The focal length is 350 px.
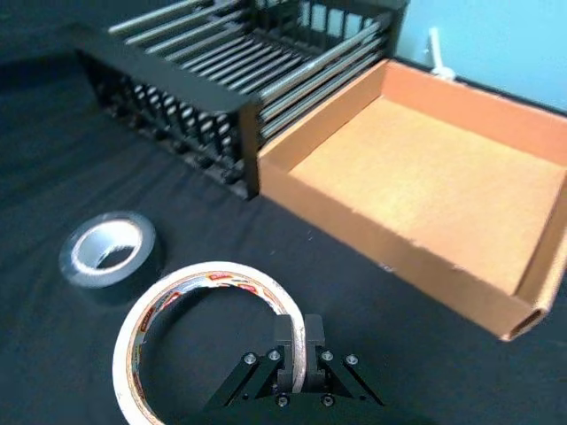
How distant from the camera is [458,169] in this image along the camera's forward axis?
30.5cm

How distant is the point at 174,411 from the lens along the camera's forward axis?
0.183 metres

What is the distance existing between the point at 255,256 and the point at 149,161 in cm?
14.7

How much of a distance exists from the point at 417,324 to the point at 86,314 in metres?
0.208

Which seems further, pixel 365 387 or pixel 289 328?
pixel 289 328

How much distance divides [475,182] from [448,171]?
0.077 feet

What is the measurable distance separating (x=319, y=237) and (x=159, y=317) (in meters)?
0.121

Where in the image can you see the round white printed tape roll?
(143,330)

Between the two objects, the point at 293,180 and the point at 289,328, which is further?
the point at 293,180

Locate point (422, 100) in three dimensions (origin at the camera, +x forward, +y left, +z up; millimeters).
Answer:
(357, -140, 121)

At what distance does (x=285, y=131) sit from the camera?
0.277m

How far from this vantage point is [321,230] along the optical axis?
0.262 meters

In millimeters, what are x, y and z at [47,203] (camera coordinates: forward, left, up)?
(283, 195, 12)

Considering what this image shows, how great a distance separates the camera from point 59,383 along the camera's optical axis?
0.192 m

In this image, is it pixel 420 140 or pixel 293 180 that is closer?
pixel 293 180

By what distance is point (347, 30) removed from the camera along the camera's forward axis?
470mm

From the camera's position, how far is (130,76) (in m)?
0.246

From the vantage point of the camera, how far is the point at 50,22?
1.769 ft
